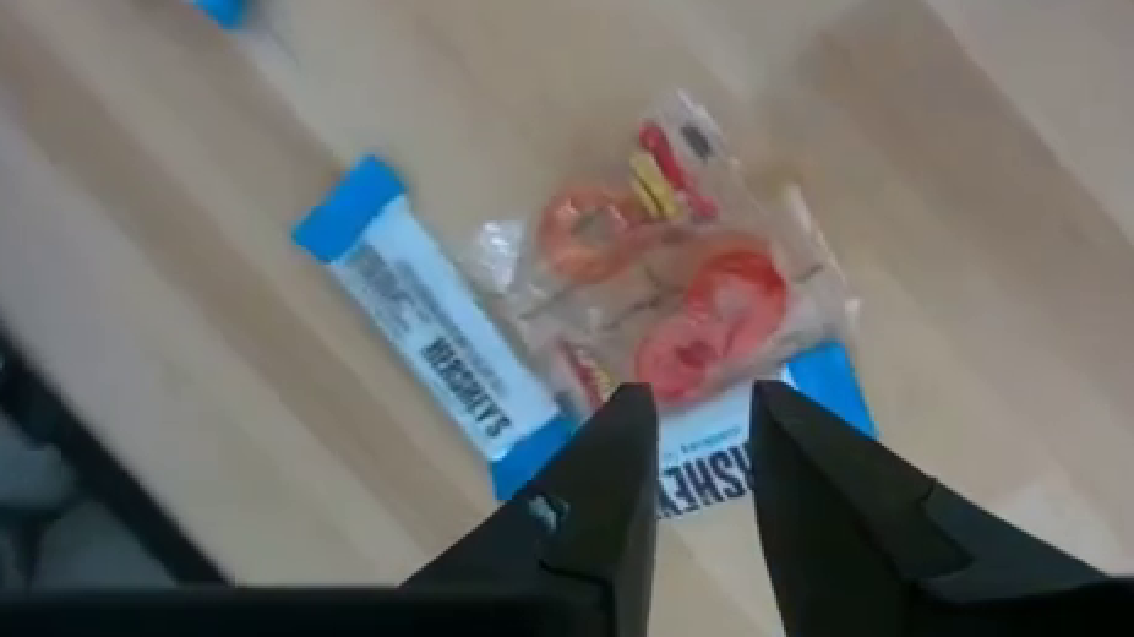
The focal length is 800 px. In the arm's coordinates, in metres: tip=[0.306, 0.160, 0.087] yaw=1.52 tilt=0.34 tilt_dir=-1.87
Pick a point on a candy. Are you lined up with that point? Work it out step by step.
Candy: pixel (696, 300)
Where the gripper would land: (811, 268)
Gap right in the picture ~ -0.027 m
Gap up in the picture ~ -0.009 m
Picture right, in the arm's axes = (cos(yaw), sin(yaw)) = (cos(1.52), sin(1.52)) = (0.051, 0.999)
Picture up, in the arm's axes = (-sin(yaw), cos(yaw)) = (-0.999, 0.051)
Move = gap right * picture right + gap up * picture up = -0.027 * (0.051, 0.999) + (-0.009) * (-0.999, 0.051) = (0.008, -0.027) m
Target = tip + move = (0.306, 0.160) + (0.008, -0.027) = (0.314, 0.133) m
Distance to move = sqrt(0.008**2 + (-0.027)**2) = 0.028 m
Lined up (within 0.02 m)? 0.028 >= 0.02, so no
